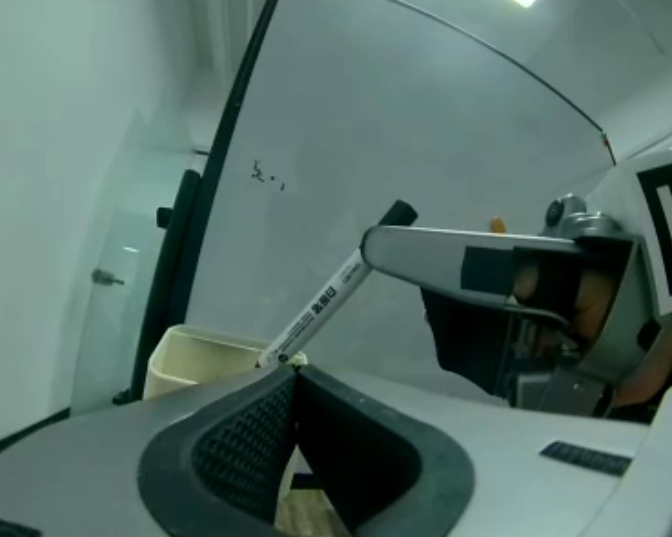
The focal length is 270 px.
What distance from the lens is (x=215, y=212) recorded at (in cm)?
27.9

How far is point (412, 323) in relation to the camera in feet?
1.146

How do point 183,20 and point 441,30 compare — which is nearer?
point 441,30

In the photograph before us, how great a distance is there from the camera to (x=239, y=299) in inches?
10.95

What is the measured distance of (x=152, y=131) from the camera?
1649mm

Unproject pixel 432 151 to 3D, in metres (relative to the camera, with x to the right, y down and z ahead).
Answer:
(0.156, -0.179, 0.405)

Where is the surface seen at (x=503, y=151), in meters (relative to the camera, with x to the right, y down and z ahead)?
(0.335, -0.217, 0.480)

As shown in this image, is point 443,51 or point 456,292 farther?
point 443,51

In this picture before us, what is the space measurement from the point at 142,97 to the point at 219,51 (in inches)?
35.73

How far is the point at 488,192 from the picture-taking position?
0.440 m

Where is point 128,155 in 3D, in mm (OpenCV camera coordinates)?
(-1406, -757, 1449)

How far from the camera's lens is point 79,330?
132.7 centimetres

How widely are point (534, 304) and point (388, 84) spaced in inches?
16.86

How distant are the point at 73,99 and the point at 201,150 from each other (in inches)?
59.84

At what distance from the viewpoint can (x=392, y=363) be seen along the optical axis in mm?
332

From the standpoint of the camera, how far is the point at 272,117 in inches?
12.47

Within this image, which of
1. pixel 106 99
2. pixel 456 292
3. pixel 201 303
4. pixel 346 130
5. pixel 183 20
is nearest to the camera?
pixel 456 292

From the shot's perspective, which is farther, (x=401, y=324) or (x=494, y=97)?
(x=494, y=97)

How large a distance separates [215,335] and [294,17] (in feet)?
1.703

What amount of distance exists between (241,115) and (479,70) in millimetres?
571

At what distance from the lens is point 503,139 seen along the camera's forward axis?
1.604 feet

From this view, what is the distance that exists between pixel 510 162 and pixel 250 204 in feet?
1.638

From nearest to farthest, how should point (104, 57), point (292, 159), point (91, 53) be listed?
point (292, 159), point (91, 53), point (104, 57)
